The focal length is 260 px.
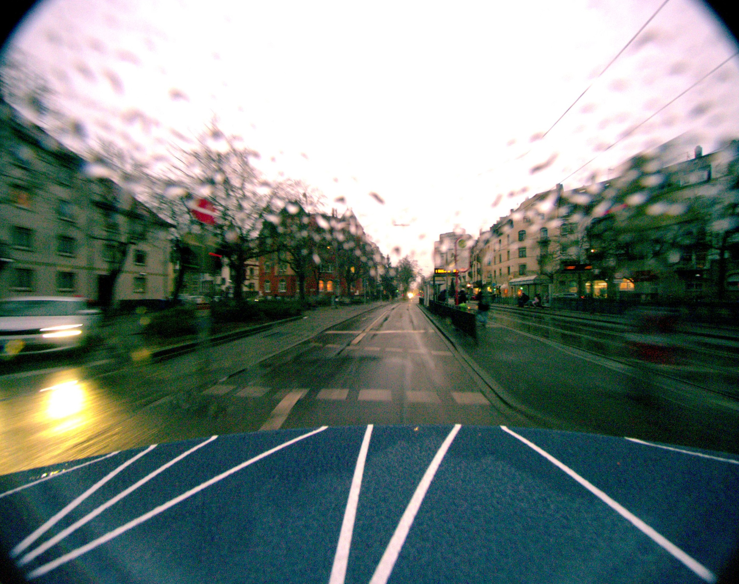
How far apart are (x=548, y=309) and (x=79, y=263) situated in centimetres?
4059

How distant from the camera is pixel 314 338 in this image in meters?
10.6

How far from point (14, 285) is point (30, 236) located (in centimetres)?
390

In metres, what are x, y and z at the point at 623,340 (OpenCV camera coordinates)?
(2.83, 0.51, 2.91)

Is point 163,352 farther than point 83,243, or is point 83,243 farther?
point 83,243

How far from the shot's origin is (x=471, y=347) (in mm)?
7264

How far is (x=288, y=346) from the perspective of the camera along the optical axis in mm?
9077

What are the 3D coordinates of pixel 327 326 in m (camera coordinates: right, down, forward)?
(-2.24, 1.62, 13.30)

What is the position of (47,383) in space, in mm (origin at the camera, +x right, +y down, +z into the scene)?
(-6582, 1792, 5278)

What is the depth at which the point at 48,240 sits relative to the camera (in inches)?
809

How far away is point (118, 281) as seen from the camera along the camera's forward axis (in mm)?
26325

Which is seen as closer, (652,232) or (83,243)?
(652,232)

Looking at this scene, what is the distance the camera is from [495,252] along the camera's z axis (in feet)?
211

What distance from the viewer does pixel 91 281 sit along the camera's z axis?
23.9 meters

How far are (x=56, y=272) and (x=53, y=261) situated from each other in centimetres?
94

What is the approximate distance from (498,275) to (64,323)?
68269 mm

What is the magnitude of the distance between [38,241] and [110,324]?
1290 cm

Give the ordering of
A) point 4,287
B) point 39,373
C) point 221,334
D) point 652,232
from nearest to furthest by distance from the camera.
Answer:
point 652,232, point 39,373, point 221,334, point 4,287

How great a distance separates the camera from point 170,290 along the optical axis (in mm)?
32182

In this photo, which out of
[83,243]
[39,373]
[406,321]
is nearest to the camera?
[39,373]

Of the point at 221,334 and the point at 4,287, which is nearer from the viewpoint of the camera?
the point at 221,334

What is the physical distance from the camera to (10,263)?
15.8 m

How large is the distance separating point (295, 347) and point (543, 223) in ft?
185
